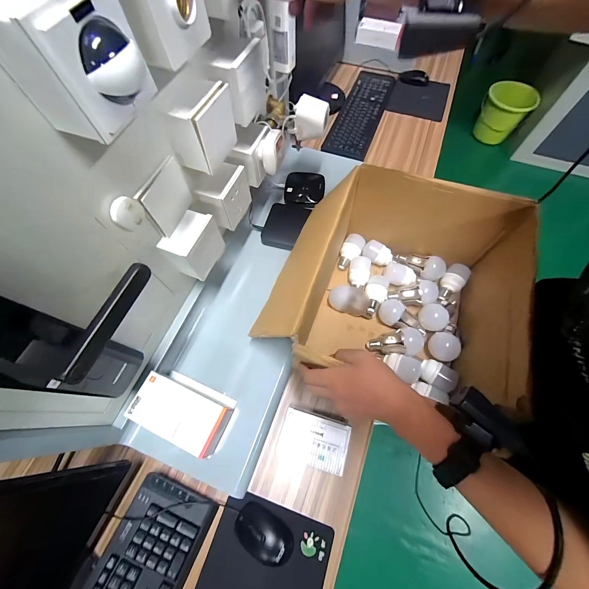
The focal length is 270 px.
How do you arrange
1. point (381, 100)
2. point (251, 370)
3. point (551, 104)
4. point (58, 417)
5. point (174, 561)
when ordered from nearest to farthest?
point (58, 417) < point (174, 561) < point (251, 370) < point (381, 100) < point (551, 104)

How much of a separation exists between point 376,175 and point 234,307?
0.43 m

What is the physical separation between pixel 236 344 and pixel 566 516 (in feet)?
1.87

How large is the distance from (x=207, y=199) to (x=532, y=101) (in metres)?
2.64

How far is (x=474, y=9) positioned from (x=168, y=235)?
455 mm

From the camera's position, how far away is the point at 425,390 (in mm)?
533

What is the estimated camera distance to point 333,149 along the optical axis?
2.869ft

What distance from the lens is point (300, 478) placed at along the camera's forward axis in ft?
1.79

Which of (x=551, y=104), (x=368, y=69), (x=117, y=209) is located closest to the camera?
(x=117, y=209)

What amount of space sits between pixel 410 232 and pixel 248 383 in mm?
512

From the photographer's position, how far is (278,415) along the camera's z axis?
0.62 meters

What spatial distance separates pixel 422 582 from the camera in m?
1.17

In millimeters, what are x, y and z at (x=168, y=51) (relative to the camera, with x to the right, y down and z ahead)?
(-132, -253, 279)

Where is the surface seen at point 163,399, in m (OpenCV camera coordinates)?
(-0.224, 0.180, 0.460)

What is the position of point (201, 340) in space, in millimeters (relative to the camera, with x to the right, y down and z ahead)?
(-207, 102, 599)

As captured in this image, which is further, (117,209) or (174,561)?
(174,561)

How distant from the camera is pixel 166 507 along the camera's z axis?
475mm

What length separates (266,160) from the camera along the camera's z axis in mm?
526

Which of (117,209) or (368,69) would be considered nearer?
(117,209)

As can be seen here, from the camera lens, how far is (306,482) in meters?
0.54

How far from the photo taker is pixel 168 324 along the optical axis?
546mm

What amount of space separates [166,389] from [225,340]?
0.19m

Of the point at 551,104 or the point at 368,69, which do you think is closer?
the point at 368,69
